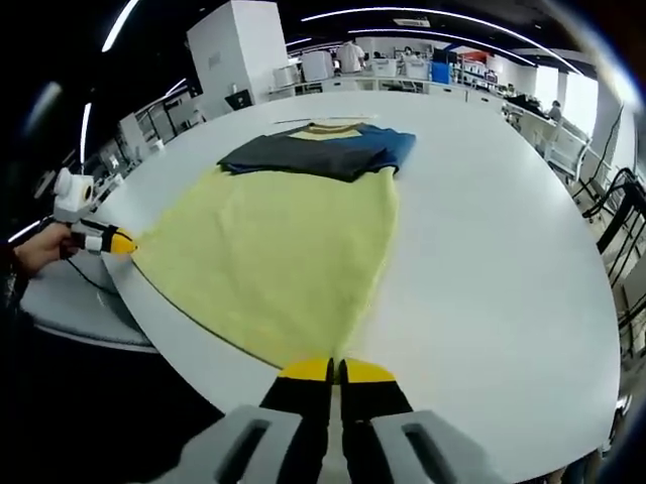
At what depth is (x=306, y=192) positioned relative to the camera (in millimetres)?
227

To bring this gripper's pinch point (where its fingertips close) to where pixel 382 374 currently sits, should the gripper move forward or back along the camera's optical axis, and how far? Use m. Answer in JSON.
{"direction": "back", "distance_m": 0.043}

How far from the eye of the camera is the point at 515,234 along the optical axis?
0.155 m

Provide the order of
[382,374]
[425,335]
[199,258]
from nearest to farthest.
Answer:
[382,374]
[425,335]
[199,258]

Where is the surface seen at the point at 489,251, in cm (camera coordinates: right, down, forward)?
(13.6, -0.6, 14.9)

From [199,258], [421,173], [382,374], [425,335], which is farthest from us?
[421,173]

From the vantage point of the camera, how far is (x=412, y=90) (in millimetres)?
2907

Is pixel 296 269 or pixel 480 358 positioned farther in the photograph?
pixel 296 269

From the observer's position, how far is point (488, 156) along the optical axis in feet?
0.858

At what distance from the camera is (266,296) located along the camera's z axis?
0.480 feet

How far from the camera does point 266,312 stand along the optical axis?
0.138 meters

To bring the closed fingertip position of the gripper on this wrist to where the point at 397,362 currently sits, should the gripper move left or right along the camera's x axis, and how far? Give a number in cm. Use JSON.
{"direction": "right", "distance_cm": 2.7}

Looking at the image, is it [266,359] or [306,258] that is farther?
[306,258]

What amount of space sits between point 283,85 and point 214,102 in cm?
107.5

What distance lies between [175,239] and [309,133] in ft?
1.031

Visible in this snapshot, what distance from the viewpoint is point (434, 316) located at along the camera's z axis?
125 millimetres

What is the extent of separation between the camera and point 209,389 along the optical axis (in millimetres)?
108

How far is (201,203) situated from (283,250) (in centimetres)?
19.3

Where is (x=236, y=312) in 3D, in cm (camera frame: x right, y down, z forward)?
(-7.1, 4.0, 14.2)

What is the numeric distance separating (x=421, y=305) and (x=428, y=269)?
31 millimetres

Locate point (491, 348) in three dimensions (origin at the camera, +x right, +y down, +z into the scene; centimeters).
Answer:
(10.4, 5.9, 10.2)

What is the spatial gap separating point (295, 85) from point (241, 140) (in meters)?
2.154

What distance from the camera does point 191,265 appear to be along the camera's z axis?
0.591 ft

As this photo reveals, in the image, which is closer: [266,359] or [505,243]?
[266,359]

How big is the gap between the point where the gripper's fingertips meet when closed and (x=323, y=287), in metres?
0.043

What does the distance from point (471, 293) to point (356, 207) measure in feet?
0.427

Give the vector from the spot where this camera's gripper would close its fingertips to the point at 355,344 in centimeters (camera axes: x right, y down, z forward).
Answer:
(0.3, -0.3, -0.7)
